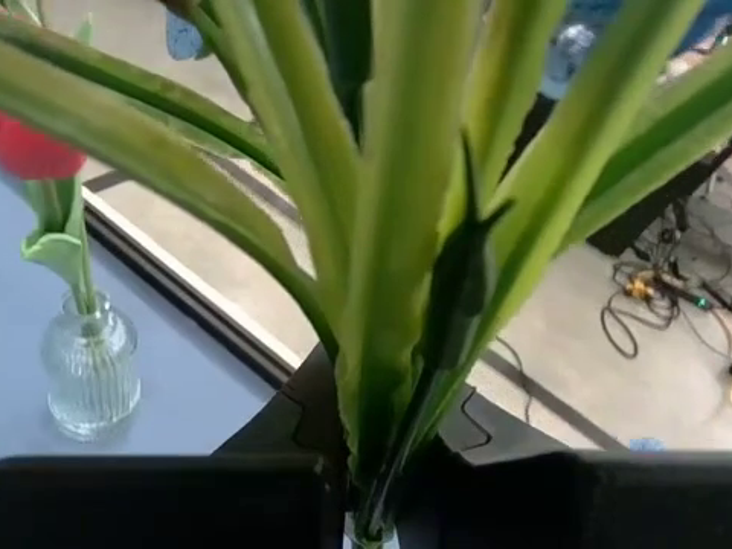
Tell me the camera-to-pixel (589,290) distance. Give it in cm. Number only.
220.5
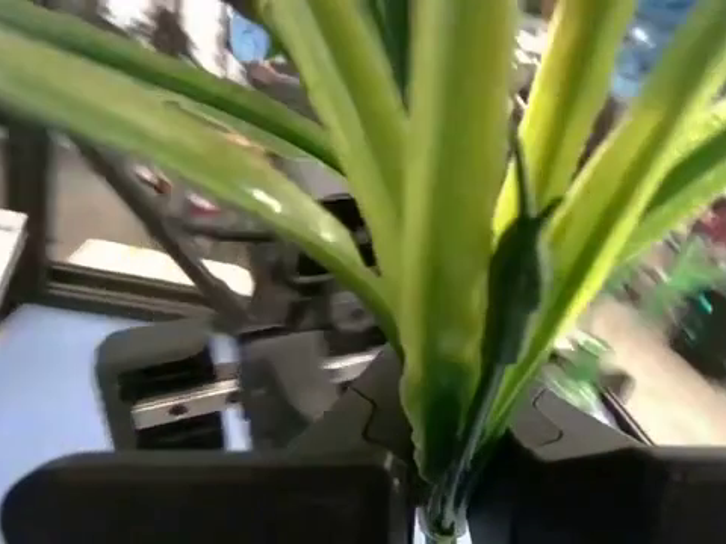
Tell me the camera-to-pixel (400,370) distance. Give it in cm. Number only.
8.0
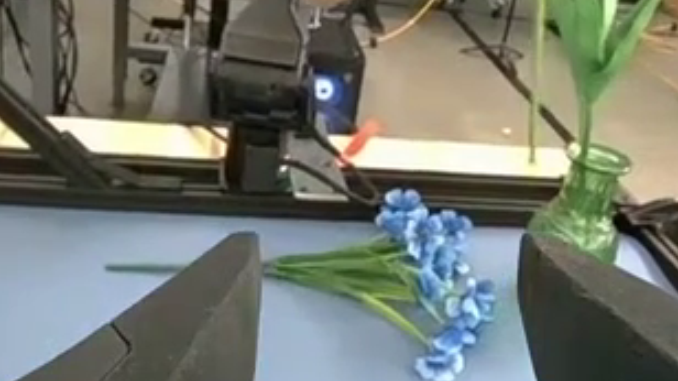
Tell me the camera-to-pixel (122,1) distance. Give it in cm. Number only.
250.6
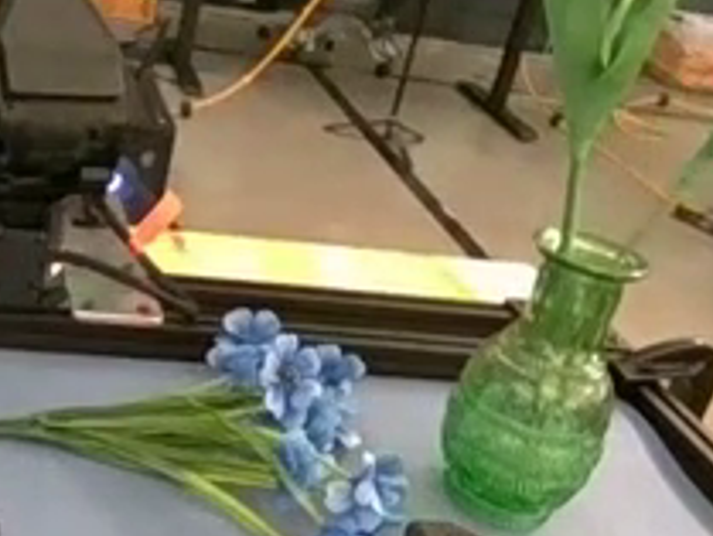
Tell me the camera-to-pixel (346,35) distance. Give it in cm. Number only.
486.3
